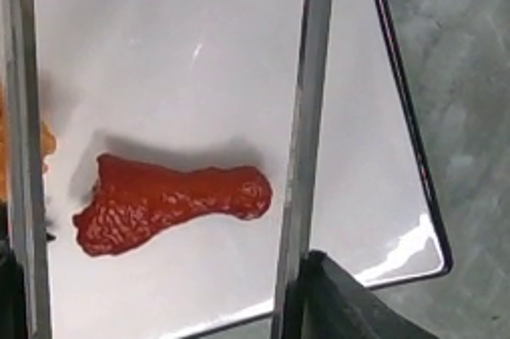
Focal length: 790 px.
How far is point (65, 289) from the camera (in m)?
0.27
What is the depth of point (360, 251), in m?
0.27
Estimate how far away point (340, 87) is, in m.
0.24
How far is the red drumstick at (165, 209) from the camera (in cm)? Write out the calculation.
Real span: about 5.4 cm
Edges: (88, 203), (258, 218)
Apparent span = sqrt((258 - 88)^2 + (218 - 203)^2) = 171 px
Depth = focal length * real span / apparent span = 790 * 5.4 / 171 = 24.9 cm
